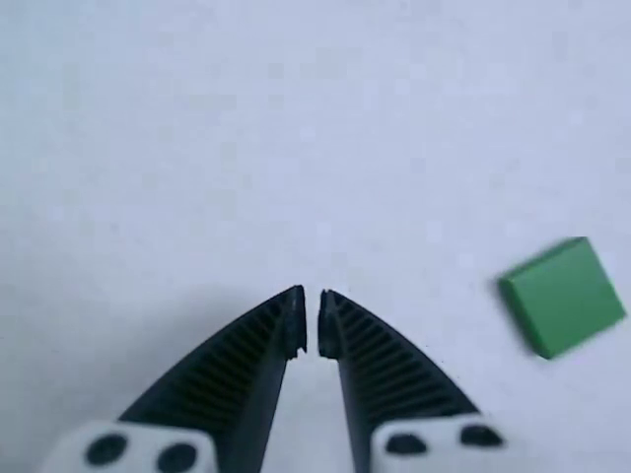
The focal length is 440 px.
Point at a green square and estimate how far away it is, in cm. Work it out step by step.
Pixel: (562, 297)
Edges: (515, 323), (605, 273)
Size in pixels = √((605 - 515)² + (323 - 273)²) = 103 px
Real size ≈ 4.2 cm
Depth = focal length × real size / size in pixels = 440 × 4.2 / 103 = 17.9 cm
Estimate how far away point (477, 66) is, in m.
0.18
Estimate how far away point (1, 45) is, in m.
0.17
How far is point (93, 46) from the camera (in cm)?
16.9
